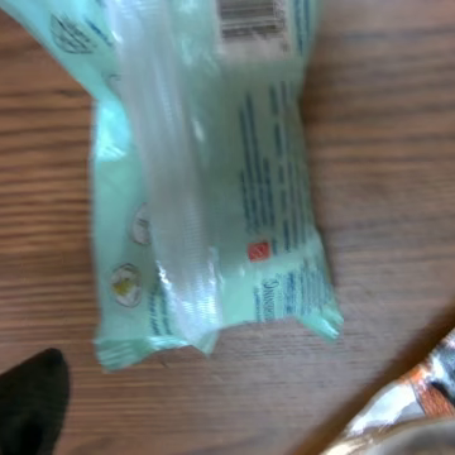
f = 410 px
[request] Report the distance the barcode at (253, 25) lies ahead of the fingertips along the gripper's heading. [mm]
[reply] About 22 mm.
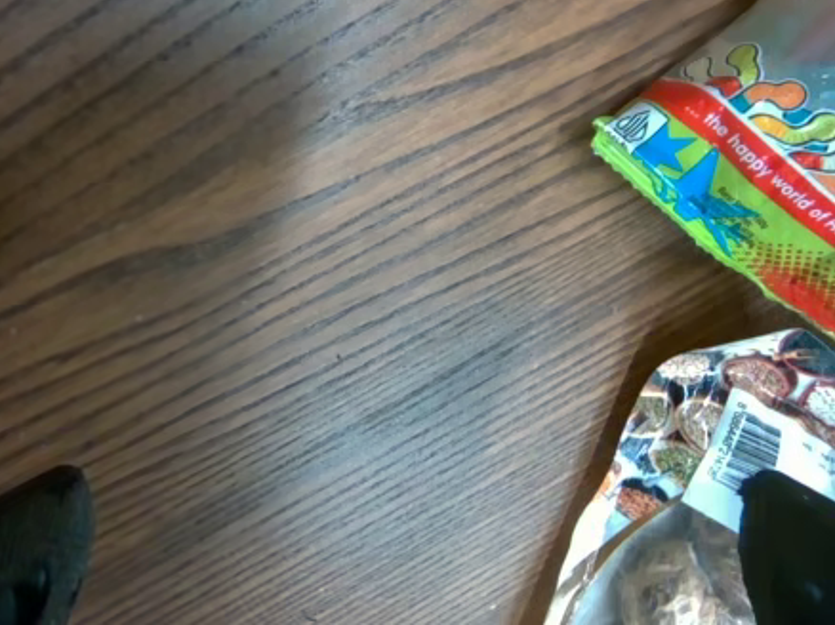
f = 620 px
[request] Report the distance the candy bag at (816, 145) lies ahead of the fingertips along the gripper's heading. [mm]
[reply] About 65 mm.
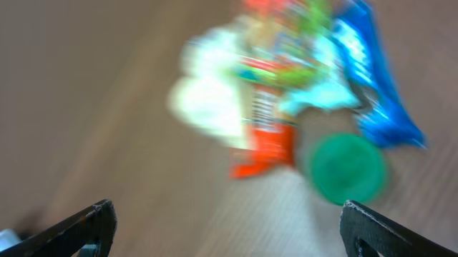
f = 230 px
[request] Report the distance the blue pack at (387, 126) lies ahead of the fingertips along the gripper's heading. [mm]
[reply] About 150 mm.
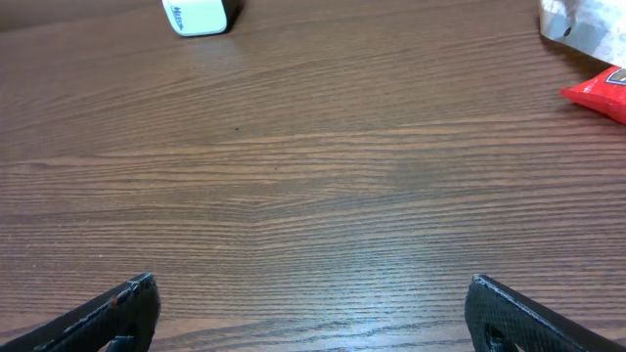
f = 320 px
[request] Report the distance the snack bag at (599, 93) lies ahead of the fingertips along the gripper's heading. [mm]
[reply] About 166 mm.
